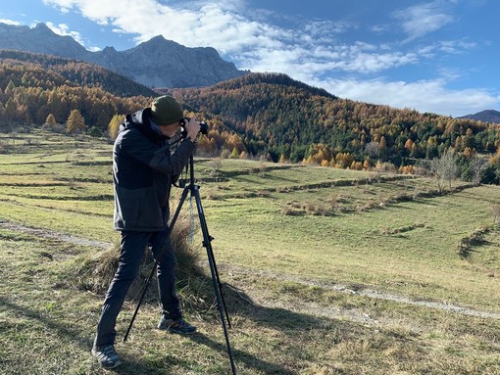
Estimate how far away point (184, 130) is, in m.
4.52
